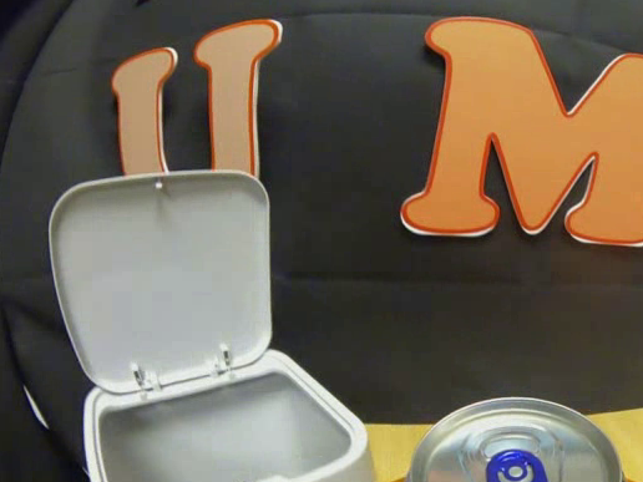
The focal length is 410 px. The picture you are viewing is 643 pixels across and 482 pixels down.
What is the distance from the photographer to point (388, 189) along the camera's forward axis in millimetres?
480

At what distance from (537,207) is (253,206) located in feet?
1.09

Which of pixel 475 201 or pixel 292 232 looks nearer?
pixel 475 201

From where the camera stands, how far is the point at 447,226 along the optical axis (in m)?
0.47

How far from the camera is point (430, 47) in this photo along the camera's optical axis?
1.381ft

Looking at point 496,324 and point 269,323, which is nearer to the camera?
point 269,323

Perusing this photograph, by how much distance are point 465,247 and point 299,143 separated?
0.846 ft

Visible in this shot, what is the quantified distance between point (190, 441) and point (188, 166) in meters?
0.38

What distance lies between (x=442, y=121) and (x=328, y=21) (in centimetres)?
21.6

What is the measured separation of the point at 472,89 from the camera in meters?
0.41

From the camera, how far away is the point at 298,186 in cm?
50.2

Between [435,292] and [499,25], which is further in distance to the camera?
[435,292]

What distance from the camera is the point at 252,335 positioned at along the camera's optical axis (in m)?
0.40

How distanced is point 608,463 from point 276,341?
55.7 cm

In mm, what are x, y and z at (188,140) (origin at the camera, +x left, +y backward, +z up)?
(197, -519, 154)

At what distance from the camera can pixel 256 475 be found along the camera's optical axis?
0.42 meters

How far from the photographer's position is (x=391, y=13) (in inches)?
16.69

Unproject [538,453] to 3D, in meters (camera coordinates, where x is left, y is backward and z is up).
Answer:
(-0.048, -0.074, -0.060)

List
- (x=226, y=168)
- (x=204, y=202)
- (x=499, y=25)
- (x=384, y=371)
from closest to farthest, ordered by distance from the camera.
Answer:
(x=204, y=202) < (x=499, y=25) < (x=226, y=168) < (x=384, y=371)

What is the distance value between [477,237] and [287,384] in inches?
11.93

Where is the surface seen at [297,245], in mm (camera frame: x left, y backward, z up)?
(32, -527, -7)

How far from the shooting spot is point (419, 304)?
52.4cm

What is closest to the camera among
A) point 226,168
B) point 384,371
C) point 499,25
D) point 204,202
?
point 204,202
